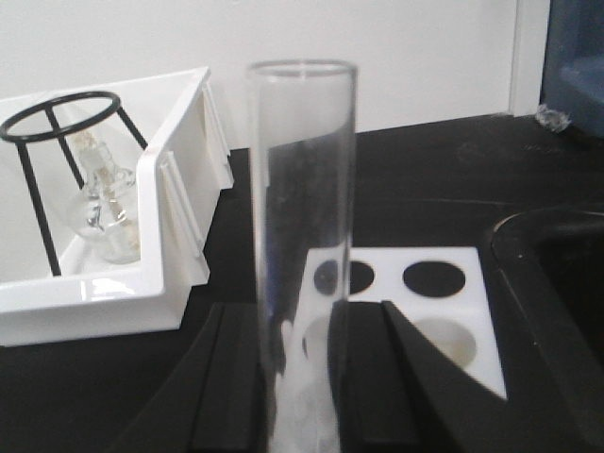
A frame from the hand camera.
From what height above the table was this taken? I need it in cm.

About 22.1 centimeters

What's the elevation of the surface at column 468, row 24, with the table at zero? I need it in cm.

About 10.1 centimeters

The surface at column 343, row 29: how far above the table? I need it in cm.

About 11.3 centimeters

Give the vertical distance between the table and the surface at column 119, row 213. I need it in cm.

About 5.2 centimeters

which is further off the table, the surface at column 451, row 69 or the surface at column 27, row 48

The surface at column 27, row 48

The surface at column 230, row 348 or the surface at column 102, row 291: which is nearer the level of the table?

The surface at column 102, row 291

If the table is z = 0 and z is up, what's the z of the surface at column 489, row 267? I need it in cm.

About 0.0 centimeters

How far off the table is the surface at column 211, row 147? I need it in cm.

About 5.5 centimeters

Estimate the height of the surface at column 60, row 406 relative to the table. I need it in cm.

About 0.0 centimeters

